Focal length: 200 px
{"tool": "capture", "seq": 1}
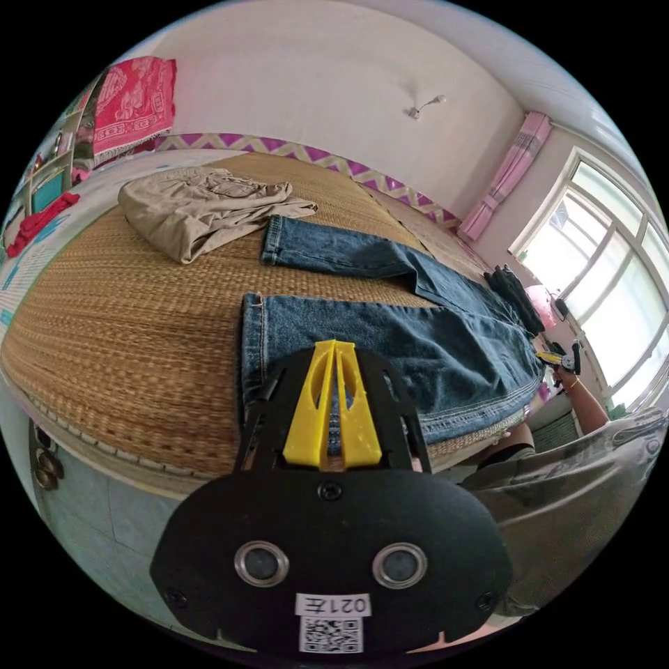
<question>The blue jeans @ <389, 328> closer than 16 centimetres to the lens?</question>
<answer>no</answer>
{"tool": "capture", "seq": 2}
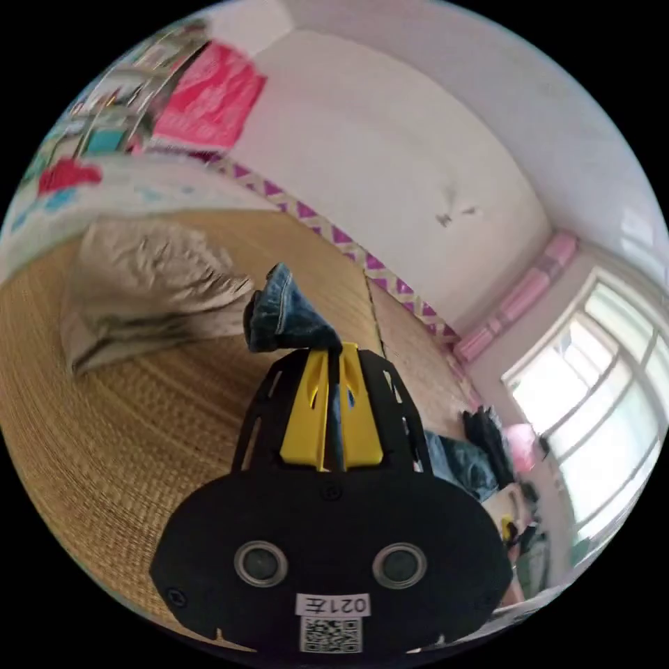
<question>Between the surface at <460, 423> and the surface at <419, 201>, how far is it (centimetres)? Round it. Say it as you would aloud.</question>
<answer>two hundred fifty-two centimetres</answer>
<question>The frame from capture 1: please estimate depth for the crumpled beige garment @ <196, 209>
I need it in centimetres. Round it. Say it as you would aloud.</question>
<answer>twenty-eight centimetres</answer>
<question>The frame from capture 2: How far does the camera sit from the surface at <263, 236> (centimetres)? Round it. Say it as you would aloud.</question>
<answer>one hundred twelve centimetres</answer>
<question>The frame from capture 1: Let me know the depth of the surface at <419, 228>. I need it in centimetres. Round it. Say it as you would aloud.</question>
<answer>one hundred thirty-one centimetres</answer>
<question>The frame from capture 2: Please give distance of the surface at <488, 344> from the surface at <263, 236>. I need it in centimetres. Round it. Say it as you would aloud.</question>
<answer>three hundred twenty-five centimetres</answer>
